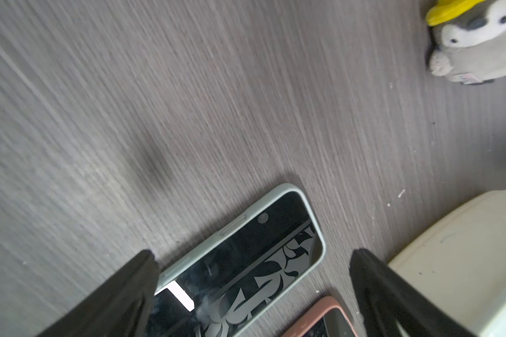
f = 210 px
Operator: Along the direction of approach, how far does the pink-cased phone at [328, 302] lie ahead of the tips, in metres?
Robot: 0.044 m or so.
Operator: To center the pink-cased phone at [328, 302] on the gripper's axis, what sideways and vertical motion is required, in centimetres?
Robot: The gripper should go 7.2 cm right and 11.4 cm down.
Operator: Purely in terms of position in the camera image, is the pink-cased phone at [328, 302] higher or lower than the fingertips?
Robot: The pink-cased phone at [328, 302] is lower in the camera image.
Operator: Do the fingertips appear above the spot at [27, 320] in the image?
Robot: Yes.
